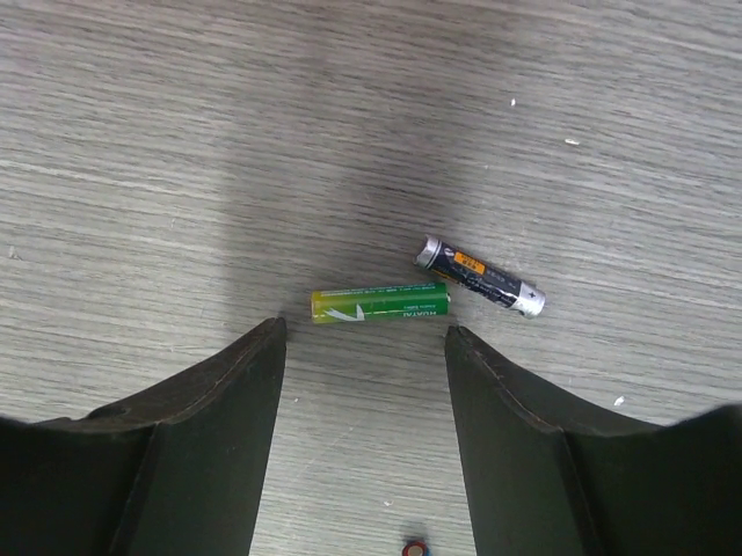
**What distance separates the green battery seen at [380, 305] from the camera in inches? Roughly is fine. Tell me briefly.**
About 5 inches from the camera.

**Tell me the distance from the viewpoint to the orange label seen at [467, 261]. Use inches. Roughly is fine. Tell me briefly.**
5 inches from the camera.

